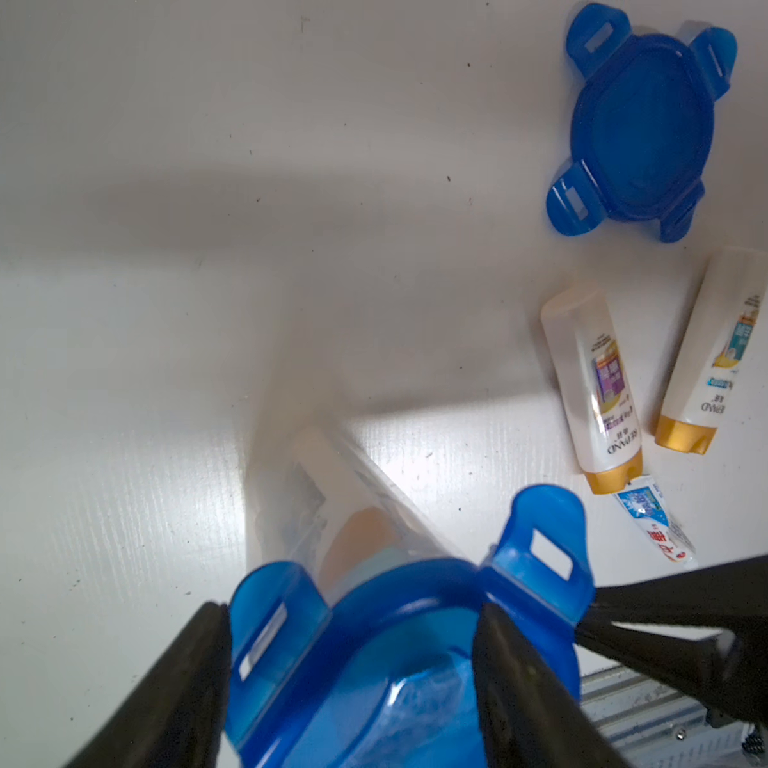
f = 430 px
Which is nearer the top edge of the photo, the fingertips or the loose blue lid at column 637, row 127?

the loose blue lid at column 637, row 127

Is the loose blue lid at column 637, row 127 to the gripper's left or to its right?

right

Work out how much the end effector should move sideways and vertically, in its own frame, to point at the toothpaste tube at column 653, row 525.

right by 0.204 metres, then down by 0.123 metres

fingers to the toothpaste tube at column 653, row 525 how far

about 0.285 metres

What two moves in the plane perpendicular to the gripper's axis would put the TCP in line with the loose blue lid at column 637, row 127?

right by 0.152 metres, then up by 0.099 metres

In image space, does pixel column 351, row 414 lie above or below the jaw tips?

above

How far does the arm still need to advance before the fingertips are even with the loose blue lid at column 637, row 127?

about 0.198 metres

